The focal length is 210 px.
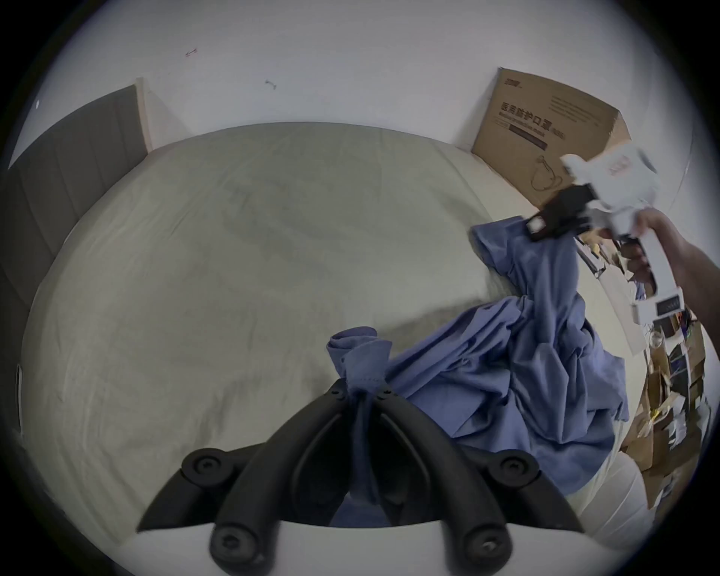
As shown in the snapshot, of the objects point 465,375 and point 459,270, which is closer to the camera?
point 465,375

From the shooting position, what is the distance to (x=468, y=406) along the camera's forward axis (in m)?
0.142

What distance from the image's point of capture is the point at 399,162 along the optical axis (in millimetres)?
430

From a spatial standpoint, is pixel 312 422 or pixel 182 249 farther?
pixel 182 249

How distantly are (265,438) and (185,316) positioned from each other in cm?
12.6

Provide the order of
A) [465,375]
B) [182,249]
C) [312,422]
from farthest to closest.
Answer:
1. [182,249]
2. [465,375]
3. [312,422]

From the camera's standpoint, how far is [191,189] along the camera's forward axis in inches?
10.58

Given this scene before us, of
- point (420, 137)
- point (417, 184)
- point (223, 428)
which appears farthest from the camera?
point (420, 137)

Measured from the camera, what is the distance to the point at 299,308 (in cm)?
17.5

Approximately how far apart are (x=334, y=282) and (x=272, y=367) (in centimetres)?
9.3

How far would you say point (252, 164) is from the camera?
337mm

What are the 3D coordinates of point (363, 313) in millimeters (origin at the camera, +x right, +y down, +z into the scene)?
(2, 21, 182)

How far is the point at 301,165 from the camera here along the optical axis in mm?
347

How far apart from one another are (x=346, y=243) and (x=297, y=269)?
0.211 feet

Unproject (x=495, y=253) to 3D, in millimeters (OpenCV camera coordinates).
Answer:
(184, -48, 249)

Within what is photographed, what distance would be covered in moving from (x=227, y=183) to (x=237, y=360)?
0.999 feet

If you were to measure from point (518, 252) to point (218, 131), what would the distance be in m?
0.989

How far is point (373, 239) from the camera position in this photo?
0.242 metres

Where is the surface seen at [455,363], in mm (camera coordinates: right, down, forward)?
(77, 60, 154)

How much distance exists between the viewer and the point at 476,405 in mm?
143

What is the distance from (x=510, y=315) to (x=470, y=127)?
102.4 cm

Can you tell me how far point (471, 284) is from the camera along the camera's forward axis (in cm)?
22.7

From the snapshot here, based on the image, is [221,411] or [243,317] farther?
[243,317]
